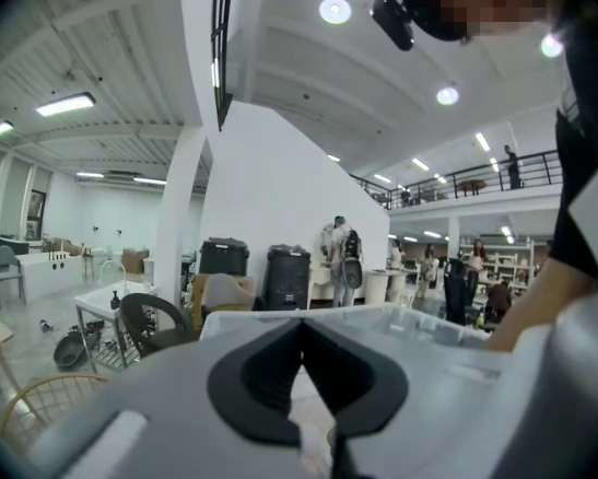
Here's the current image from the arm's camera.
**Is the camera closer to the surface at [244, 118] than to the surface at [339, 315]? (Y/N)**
N.

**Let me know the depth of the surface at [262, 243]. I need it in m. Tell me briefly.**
The depth at the surface at [262, 243] is 2.67 meters.

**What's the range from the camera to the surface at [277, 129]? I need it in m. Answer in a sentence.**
The surface at [277, 129] appears at a camera distance of 2.76 meters.

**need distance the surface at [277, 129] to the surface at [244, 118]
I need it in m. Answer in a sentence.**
The estimated distance from the surface at [244, 118] to the surface at [277, 129] is 0.64 meters.

